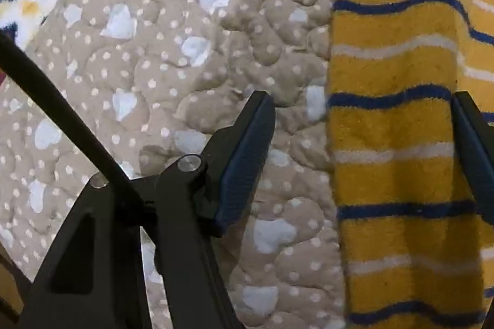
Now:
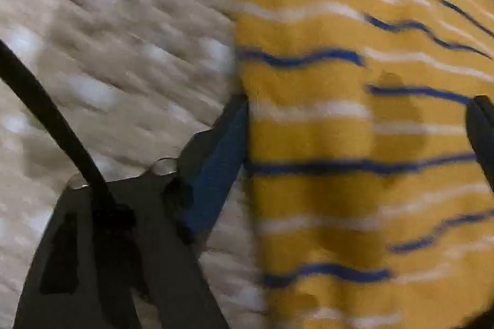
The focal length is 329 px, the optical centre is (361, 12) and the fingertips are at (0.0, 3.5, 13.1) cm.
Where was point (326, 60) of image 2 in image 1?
[414, 97]
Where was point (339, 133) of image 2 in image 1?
[429, 173]
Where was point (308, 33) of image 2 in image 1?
[398, 71]
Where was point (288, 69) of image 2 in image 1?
[378, 109]
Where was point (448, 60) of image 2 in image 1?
out of view
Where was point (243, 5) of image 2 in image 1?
[335, 48]
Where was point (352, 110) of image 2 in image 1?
[442, 148]
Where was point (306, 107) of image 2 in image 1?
[394, 147]
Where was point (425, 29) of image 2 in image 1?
out of view
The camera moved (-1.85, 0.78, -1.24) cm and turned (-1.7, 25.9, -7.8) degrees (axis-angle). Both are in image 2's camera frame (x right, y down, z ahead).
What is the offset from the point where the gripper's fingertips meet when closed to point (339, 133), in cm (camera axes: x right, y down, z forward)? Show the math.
In image 1: (429, 173)
Lens distortion: too large to triangulate
Depth: about 11.5 cm
Right of the camera: about -0.8 cm
Down from the camera: about 4.4 cm
Offset = (right, down, depth) - fingertips = (-0.8, 4.4, 11.5) - (0.0, 3.5, 13.1) = (-0.8, 0.9, -1.6) cm
Would closing now pinch that exact spot? yes
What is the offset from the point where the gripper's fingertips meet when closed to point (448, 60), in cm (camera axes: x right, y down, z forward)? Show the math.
In image 1: out of view, so can't triangulate
Depth: about 19.4 cm
Right of the camera: about 5.3 cm
Down from the camera: about 2.9 cm
Offset = (right, down, depth) - fingertips = (5.3, 2.9, 19.4) - (0.0, 3.5, 13.1) = (5.3, -0.6, 6.3) cm
Would closing now pinch that exact spot? no
